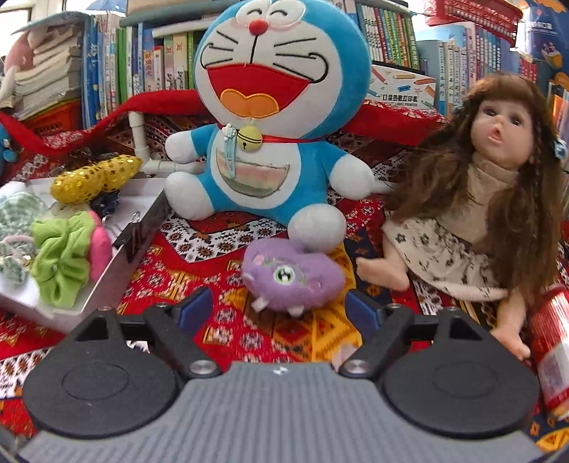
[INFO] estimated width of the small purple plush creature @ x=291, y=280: 7.7 centimetres
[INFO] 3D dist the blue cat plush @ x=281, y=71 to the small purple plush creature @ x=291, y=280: 15.7 centimetres
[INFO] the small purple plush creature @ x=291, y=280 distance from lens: 18.1 centimetres
